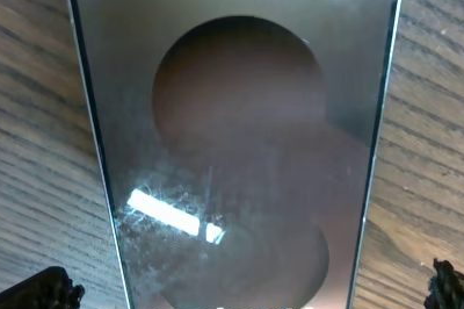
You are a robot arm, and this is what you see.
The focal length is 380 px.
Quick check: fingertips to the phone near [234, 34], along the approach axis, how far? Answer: 0.026m more.
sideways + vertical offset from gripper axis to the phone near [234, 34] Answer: Shift 0.004m left and 0.057m up.
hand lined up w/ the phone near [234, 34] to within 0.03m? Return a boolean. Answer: false
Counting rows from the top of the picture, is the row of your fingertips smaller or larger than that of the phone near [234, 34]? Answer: The row number is larger for the fingertips.
